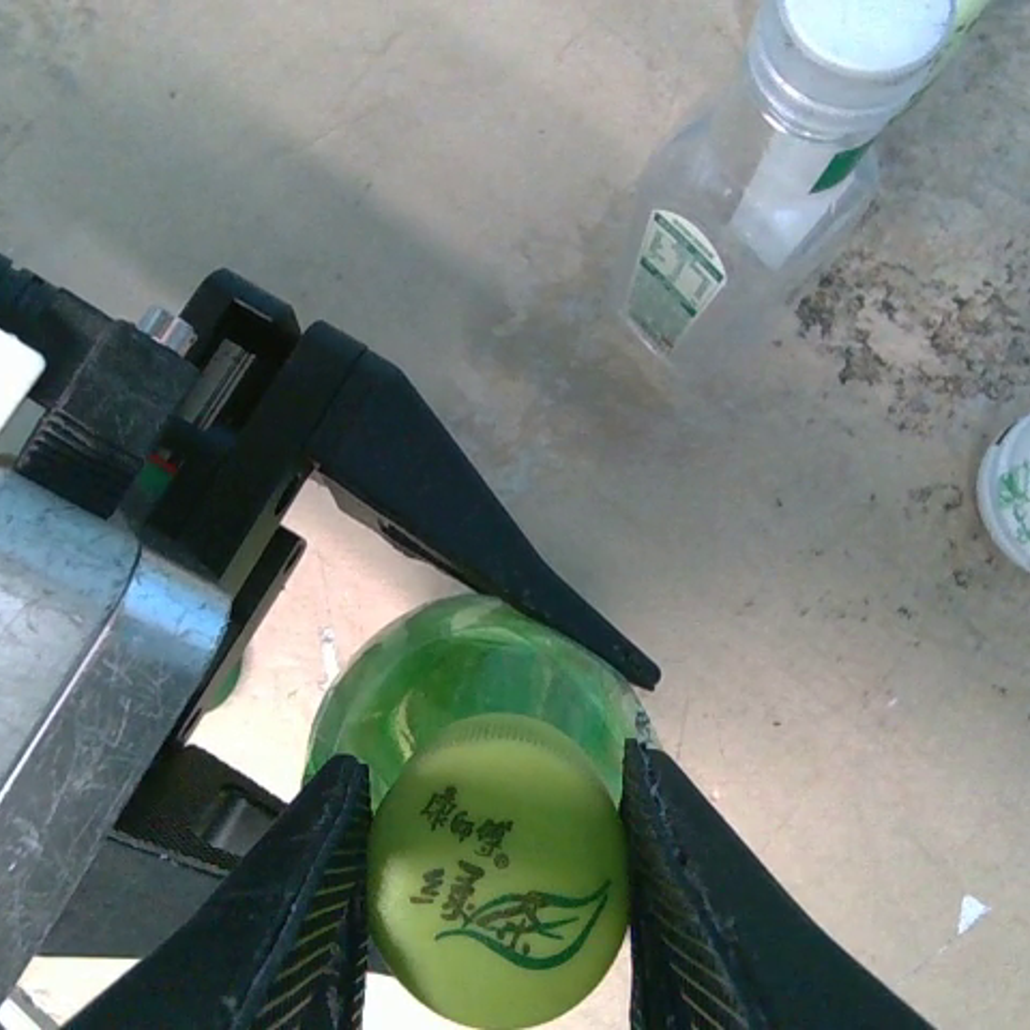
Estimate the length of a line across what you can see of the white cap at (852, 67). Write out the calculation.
Real size ≈ 3.8 cm
Edges: (749, 67), (930, 67)
Size in the image = 930 - 749 = 181 px
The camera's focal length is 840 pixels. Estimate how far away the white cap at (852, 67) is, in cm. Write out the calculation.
Depth = focal length × real size / size in the image = 840 × 3.8 / 181 = 17.6 cm
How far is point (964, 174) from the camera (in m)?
0.349
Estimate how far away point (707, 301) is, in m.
0.268
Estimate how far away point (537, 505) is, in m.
0.324
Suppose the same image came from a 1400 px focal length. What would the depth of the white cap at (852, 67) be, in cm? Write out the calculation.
Depth = focal length × real size / size in the image = 1400 × 3.8 / 181 = 29.4 cm
